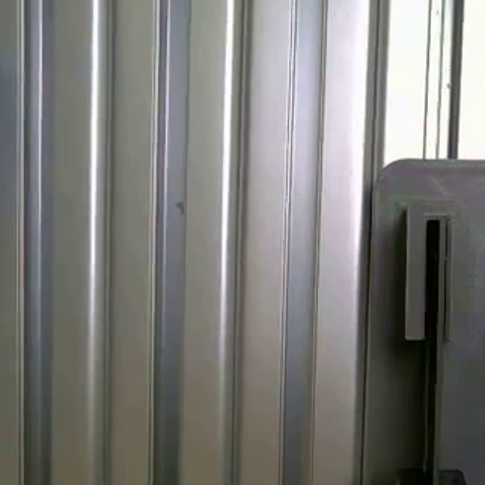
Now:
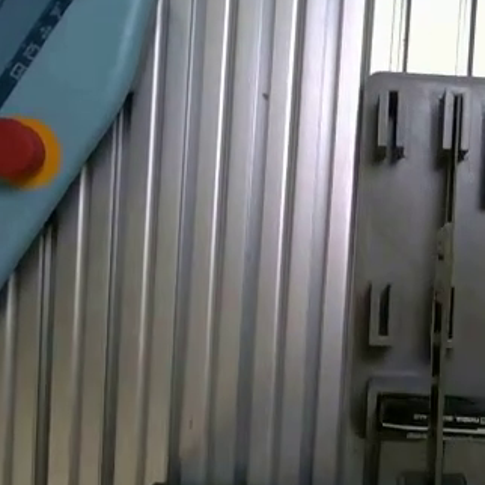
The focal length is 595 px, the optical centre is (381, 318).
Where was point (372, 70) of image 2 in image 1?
[389, 155]
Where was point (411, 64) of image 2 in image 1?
[466, 135]
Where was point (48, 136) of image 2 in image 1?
out of view
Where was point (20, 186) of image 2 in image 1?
out of view
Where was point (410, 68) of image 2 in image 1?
[464, 150]
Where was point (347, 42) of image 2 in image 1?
[335, 100]
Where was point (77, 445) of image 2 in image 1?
out of view
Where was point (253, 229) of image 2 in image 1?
[166, 473]
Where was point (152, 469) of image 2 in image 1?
out of view
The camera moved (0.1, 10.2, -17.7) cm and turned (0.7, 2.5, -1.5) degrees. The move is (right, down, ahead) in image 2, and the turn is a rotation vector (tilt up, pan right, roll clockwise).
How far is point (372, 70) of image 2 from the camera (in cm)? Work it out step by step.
Same point in image 1: (389, 155)
Lens distortion: small
With the camera's turn undone = (389, 155) rotated by (-0.7, -2.5, 1.5) degrees = (367, 163)
Disparity in y = 163 - 70 = 93 px
Pixels from centre = 163 - 318 = -155 px
Depth = (focal length × move down - pixels from centre × move ahead) / disparity = (595 × 10.2 - (-155) × (-17.7)) / 93 = (6069 - 2743.5) / 93 = 3325.5 / 93 = 35.8 cm
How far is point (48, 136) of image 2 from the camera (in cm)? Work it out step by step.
Same point in image 1: out of view, so can't triangulate
Estimated depth ≈ 31.3 cm
